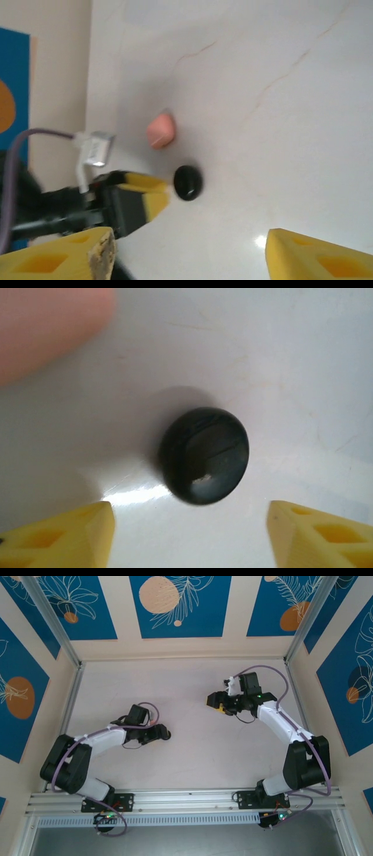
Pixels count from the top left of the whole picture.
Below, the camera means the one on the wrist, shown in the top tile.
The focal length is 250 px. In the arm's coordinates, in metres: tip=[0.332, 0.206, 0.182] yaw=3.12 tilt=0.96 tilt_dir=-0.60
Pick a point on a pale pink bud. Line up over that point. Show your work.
Pale pink bud: pixel (161, 130)
Where the gripper would land: (346, 192)
Offset right in the image ≈ -0.237 m
Offset up in the image ≈ 0.063 m
Image right, in the arm's axes = (cos(yaw), sin(yaw)) = (cos(3.12), sin(3.12)) = (-1.000, 0.022)
Image up, in the arm's axes = (-sin(yaw), cos(yaw)) = (-0.022, -1.000)
Move = offset right × image right + offset up × image up = -0.237 × (-1.000, 0.022) + 0.063 × (-0.022, -1.000) = (0.236, -0.068) m
Target = tip + move = (0.332, 0.206) + (0.236, -0.068) = (0.568, 0.138) m
Length of the move = √(0.236² + (-0.068)²) = 0.246 m
Lined up before the move (within 0.02 m)? 0.246 ≥ 0.02, so no
